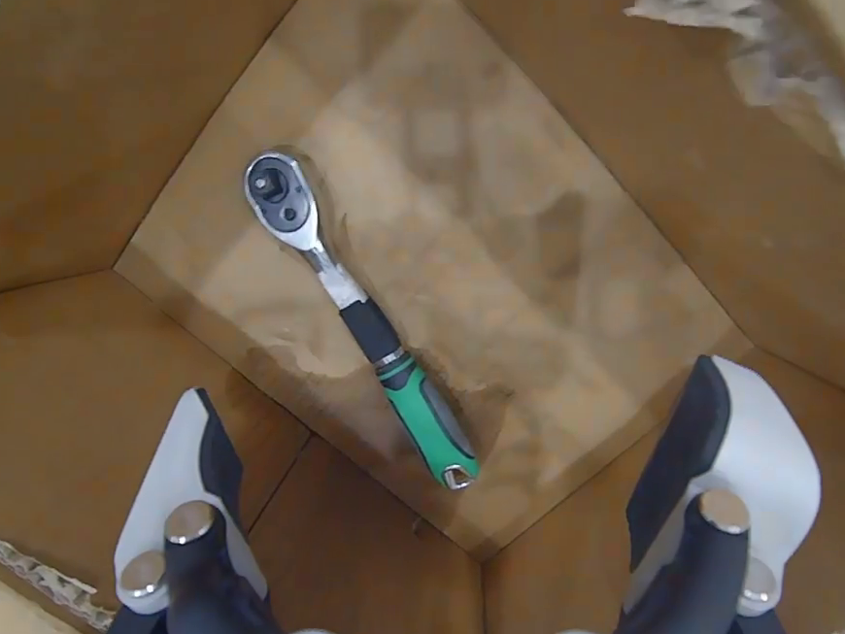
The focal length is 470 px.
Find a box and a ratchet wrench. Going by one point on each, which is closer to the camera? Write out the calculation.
Box: pixel (51, 117), depth ≈ 14.1 cm
Ratchet wrench: pixel (350, 302), depth ≈ 23.5 cm
Comparison: 14.1 < 23.5
Answer: box
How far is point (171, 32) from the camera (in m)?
0.156
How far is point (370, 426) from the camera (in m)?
0.278
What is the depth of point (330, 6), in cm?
20.6
